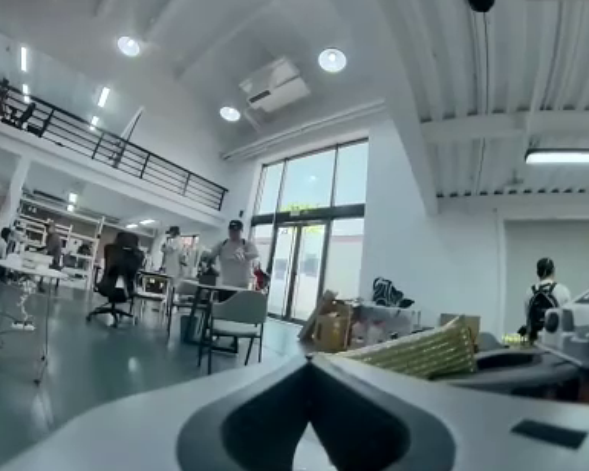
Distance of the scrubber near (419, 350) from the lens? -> 0.14 meters
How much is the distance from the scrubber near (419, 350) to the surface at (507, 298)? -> 3.90 meters
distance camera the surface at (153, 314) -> 3.42 meters
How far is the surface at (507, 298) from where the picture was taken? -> 2.51 meters
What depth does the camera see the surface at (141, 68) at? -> 4.38 meters
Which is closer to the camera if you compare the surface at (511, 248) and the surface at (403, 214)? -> The surface at (511, 248)
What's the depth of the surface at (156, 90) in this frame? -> 4.91 meters
